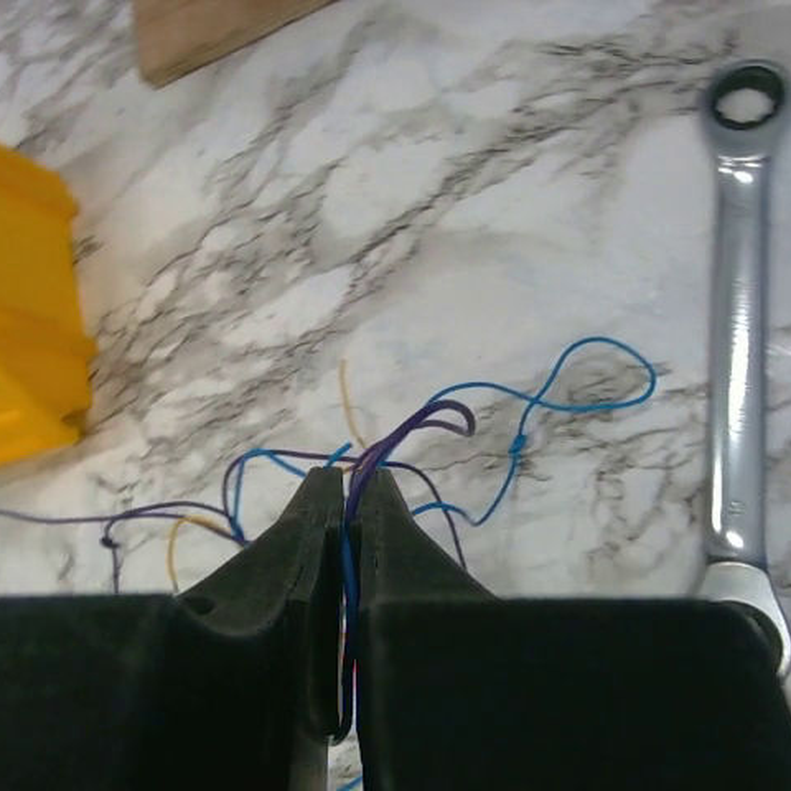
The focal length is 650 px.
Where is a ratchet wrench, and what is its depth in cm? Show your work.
Position in the image: (739, 330)
Edges: (745, 605), (747, 61)
Size in the image = √((747 − 745)² + (605 − 61)²) = 544 px
True size ≈ 20.2 cm
Distance = focal length × true size ÷ size in the image = 650 × 20.2 ÷ 544 = 24.1 cm
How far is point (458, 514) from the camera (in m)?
0.27
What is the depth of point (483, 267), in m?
0.28
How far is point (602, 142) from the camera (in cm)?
27.0
